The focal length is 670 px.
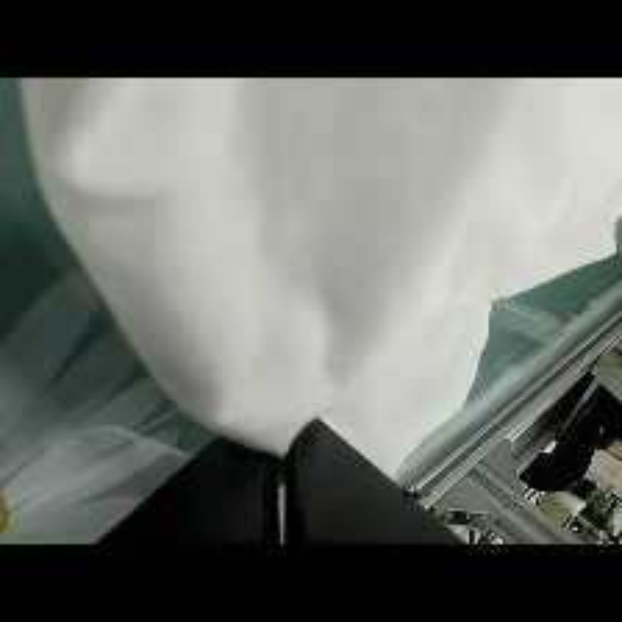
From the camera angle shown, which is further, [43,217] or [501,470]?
[501,470]

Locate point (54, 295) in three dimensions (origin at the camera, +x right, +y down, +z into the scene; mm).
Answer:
(-39, -4, 111)

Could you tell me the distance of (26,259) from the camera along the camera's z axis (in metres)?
0.103

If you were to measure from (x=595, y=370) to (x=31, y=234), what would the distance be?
47.1cm

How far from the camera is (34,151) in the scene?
0.305 feet

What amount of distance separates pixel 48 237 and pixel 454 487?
32.3 centimetres

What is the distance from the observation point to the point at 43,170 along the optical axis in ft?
0.313

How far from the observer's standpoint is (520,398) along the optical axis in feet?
1.418

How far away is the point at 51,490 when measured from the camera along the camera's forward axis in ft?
0.468

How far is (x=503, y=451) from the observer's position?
0.403 meters

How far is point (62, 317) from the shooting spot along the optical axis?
0.115 metres

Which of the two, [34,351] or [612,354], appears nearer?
[34,351]

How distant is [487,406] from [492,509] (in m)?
0.058

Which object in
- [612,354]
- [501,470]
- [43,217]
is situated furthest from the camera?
[612,354]

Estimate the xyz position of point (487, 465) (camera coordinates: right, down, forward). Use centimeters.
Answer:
(11.6, 8.4, 39.2)

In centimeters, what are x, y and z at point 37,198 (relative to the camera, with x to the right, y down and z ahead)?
(-3.7, -1.8, 9.7)

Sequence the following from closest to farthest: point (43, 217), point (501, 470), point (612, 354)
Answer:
point (43, 217), point (501, 470), point (612, 354)

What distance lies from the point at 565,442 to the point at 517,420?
13.6 cm

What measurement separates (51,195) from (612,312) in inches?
18.58

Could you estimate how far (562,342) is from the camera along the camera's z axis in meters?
0.422

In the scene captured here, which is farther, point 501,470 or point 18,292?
point 501,470

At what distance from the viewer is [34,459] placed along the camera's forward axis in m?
0.133
